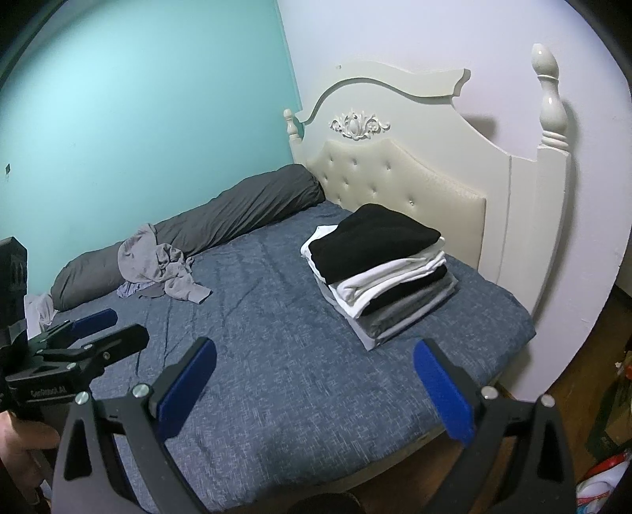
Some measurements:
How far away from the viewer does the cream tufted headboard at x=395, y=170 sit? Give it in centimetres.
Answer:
68.8 centimetres.
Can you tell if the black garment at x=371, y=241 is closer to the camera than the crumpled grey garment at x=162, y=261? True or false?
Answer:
True.
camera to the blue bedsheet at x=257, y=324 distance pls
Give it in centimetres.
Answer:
64.4 centimetres.
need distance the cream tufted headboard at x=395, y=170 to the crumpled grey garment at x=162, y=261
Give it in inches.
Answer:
41.4 inches.
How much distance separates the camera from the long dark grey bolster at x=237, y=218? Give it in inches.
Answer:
44.2 inches.
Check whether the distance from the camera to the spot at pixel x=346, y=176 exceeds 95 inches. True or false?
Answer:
False.
